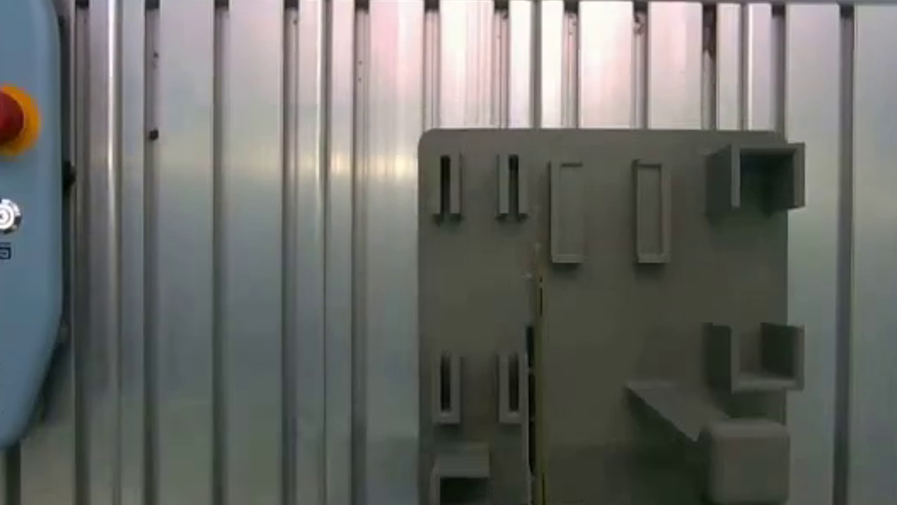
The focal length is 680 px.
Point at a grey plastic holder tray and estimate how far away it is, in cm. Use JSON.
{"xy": [655, 229], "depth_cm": 36.9}
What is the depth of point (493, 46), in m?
0.39
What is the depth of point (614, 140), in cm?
37.5
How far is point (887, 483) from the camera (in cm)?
38.7
